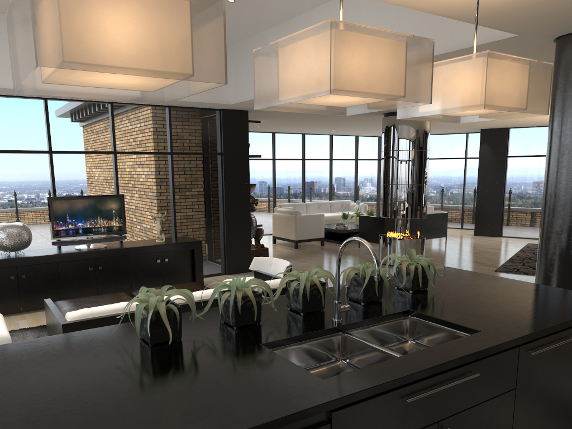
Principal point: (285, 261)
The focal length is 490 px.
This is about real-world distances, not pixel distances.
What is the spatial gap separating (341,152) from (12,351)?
13.4m

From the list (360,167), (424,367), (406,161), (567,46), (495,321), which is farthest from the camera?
(360,167)

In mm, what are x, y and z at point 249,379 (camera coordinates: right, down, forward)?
(-124, 405, 1702)

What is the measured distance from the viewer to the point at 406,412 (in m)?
1.75

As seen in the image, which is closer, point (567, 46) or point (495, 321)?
point (495, 321)

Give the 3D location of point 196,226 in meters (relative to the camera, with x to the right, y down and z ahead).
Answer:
(-1.46, -0.58, 8.09)

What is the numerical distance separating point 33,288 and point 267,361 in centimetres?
537

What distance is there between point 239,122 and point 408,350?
21.1 ft

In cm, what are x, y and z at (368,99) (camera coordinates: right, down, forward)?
(36, -70, 212)

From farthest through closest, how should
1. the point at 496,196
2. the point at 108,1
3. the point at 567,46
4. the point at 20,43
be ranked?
the point at 496,196 → the point at 567,46 → the point at 20,43 → the point at 108,1

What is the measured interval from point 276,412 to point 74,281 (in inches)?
226

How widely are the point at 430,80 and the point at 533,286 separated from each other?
158cm

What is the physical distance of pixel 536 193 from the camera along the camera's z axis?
12139 millimetres

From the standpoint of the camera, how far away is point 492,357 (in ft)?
6.56

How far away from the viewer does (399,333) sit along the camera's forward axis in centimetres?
250

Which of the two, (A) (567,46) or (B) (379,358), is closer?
(B) (379,358)

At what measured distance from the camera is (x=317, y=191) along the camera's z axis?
14.3 m

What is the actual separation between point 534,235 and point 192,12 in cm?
1265

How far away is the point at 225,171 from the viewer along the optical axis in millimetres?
8111

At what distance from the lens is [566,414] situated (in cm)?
244

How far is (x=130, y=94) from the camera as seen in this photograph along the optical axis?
1.91 meters

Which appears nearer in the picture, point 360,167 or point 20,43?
point 20,43

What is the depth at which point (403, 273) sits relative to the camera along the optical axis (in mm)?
2791
